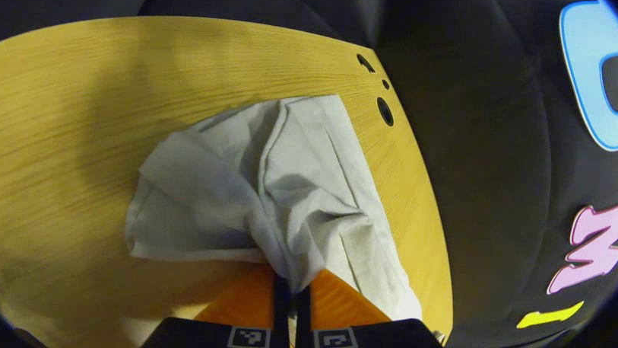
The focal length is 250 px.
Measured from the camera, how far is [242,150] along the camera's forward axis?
0.14m

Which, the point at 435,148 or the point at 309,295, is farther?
the point at 435,148

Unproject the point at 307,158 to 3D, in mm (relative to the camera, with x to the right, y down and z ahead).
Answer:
(-1, -12, 176)

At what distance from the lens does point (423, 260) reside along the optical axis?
0.35m

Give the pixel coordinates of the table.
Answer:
[36,130]

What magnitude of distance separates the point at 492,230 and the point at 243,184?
51.1cm

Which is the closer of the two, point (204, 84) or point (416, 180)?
point (204, 84)

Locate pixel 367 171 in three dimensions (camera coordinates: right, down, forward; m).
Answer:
(0.061, -0.002, 0.248)

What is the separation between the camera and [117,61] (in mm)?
82

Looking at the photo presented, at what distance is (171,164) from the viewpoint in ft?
0.33

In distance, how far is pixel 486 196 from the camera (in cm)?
38.9

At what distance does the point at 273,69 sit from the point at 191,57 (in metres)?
0.07

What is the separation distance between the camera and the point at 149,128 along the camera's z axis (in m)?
0.10

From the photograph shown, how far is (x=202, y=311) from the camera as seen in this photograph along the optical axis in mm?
75

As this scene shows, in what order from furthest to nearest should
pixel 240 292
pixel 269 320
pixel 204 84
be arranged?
pixel 204 84
pixel 240 292
pixel 269 320

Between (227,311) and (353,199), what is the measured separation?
0.515 feet

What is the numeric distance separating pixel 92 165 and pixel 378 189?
0.853 feet

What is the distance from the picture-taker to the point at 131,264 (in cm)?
8.0
